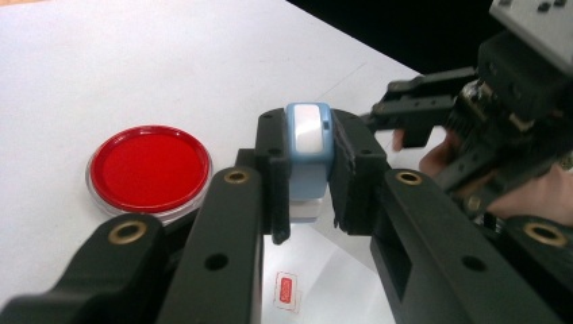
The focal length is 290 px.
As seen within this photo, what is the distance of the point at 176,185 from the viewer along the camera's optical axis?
0.639ft

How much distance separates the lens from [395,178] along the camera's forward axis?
78 millimetres

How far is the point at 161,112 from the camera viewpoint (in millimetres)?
254

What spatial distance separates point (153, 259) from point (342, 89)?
33.7 cm

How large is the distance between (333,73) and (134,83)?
0.236 m

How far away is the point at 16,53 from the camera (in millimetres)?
256

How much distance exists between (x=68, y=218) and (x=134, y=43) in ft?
0.697

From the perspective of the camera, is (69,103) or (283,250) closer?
(283,250)

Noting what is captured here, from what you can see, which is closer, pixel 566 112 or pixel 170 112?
pixel 566 112

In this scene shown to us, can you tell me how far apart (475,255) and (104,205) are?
18.8cm

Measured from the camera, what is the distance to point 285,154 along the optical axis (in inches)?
3.37

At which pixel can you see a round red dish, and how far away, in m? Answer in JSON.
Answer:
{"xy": [149, 168], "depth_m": 0.199}

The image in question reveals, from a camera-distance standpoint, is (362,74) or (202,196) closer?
(202,196)

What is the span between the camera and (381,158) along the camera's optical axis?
0.083 m

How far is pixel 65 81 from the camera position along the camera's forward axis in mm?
249

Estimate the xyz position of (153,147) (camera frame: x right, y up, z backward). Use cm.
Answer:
(-9.5, 1.0, -21.1)

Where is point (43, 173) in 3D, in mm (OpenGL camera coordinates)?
(-158, -8, -190)

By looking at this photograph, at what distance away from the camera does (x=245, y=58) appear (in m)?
0.351
